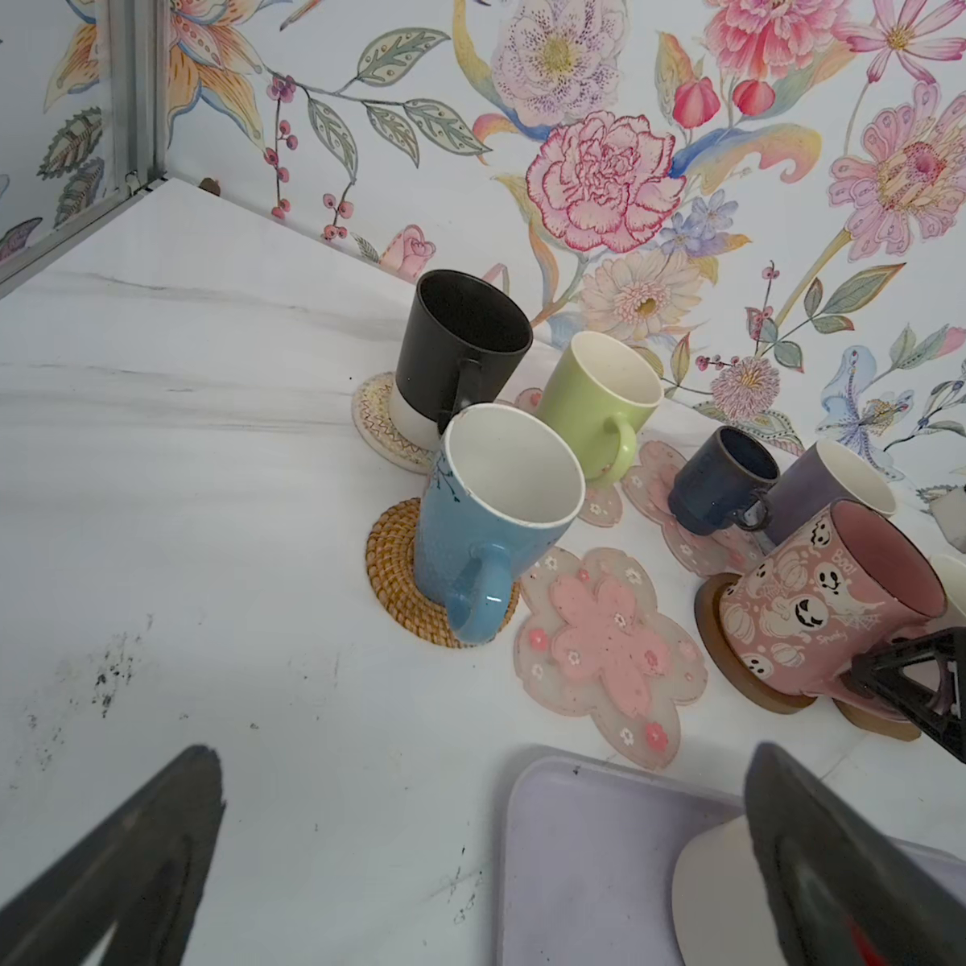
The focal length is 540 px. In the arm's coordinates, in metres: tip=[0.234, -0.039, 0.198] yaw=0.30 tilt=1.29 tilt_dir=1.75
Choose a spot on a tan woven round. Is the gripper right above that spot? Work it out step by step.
Tan woven round: at (392, 560)
Spot straight below the gripper: (296, 949)
Error right in the picture ≈ 0.017 m
Error up in the picture ≈ 0.179 m
Picture right, in the arm's axes = (cos(yaw), sin(yaw)) = (cos(0.30), sin(0.30)) = (0.955, 0.296)
Picture up, in the arm's axes = (-sin(yaw), cos(yaw)) = (-0.296, 0.955)
Move = error right * picture right + error up * picture up = 0.017 * (0.955, 0.296) + 0.179 * (-0.296, 0.955) = (-0.037, 0.176) m
Target = tip + move = (0.234, -0.039) + (-0.037, 0.176) = (0.197, 0.137) m
Distance to move = sqrt((-0.037)^2 + 0.176^2) = 0.180 m
Lined up (within 0.02 m)? 0.180 >= 0.02, so no
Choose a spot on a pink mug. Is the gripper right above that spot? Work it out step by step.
Pink mug: at (823, 602)
Spot straight below the gripper: (296, 949)
Error right in the picture ≈ 0.284 m
Error up in the picture ≈ 0.162 m
Picture right, in the arm's axes = (cos(yaw), sin(yaw)) = (cos(0.30), sin(0.30)) = (0.955, 0.296)
Picture up, in the arm's axes = (-sin(yaw), cos(yaw)) = (-0.296, 0.955)
Move = error right * picture right + error up * picture up = 0.284 * (0.955, 0.296) + 0.162 * (-0.296, 0.955) = (0.223, 0.239) m
Target = tip + move = (0.234, -0.039) + (0.223, 0.239) = (0.457, 0.200) m
Distance to move = sqrt(0.223^2 + 0.239^2) = 0.327 m
Lined up (within 0.02 m)? 0.327 >= 0.02, so no
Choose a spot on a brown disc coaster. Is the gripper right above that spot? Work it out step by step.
Brown disc coaster: at (716, 645)
Spot straight below the gripper: (296, 949)
Error right in the picture ≈ 0.273 m
Error up in the picture ≈ 0.177 m
Picture right, in the arm's axes = (cos(yaw), sin(yaw)) = (cos(0.30), sin(0.30)) = (0.955, 0.296)
Picture up, in the arm's axes = (-sin(yaw), cos(yaw)) = (-0.296, 0.955)
Move = error right * picture right + error up * picture up = 0.273 * (0.955, 0.296) + 0.177 * (-0.296, 0.955) = (0.208, 0.250) m
Target = tip + move = (0.234, -0.039) + (0.208, 0.250) = (0.442, 0.211) m
Distance to move = sqrt(0.208^2 + 0.250^2) = 0.325 m
Lined up (within 0.02 m)? 0.325 >= 0.02, so no
